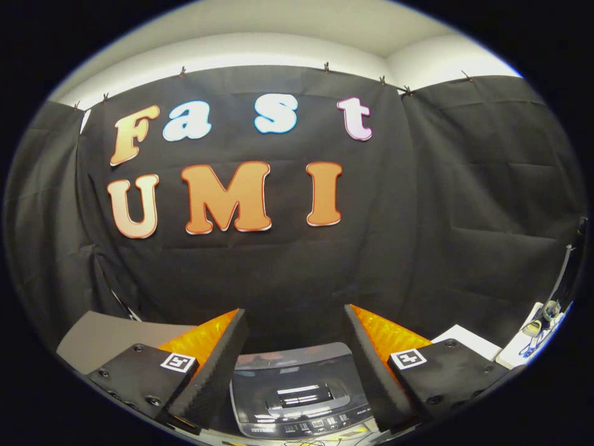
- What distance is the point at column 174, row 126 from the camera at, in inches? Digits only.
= 29.5
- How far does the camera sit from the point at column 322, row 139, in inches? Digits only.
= 36.5
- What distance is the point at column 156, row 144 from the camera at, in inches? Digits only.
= 29.1
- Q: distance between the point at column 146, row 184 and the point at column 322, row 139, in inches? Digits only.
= 35.2
